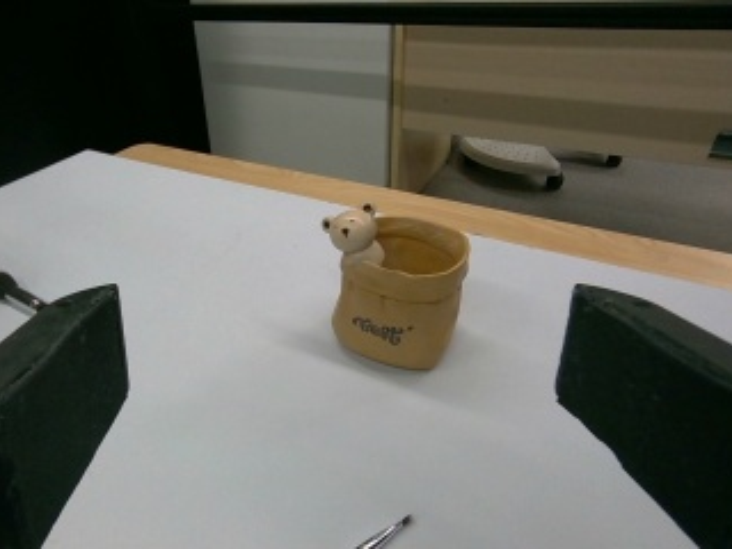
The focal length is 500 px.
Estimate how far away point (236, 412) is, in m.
0.30
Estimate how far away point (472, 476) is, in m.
0.26
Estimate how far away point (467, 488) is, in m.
0.25
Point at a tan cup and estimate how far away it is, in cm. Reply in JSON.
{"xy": [396, 309], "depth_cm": 29.3}
